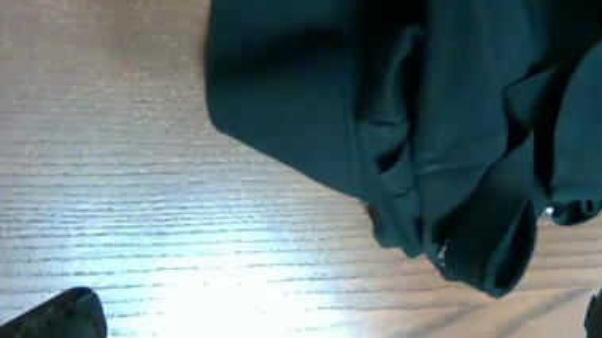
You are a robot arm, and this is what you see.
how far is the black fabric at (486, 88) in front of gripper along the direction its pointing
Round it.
Estimated 14 cm.
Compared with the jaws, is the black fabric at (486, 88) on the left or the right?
It's right for the black fabric at (486, 88).
